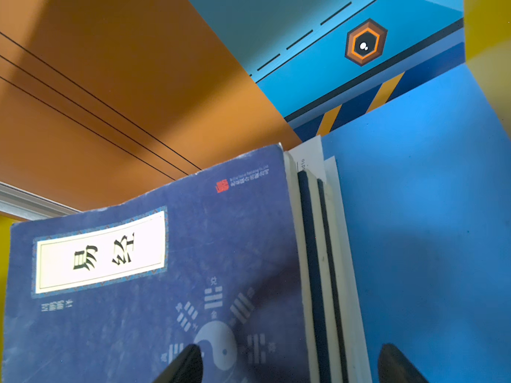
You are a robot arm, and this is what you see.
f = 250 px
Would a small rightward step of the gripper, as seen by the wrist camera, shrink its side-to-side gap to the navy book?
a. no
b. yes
a
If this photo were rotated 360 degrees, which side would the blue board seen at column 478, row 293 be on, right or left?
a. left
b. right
b
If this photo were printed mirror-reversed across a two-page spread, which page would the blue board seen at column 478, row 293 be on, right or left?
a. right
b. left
b
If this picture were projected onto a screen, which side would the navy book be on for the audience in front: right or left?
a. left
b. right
a
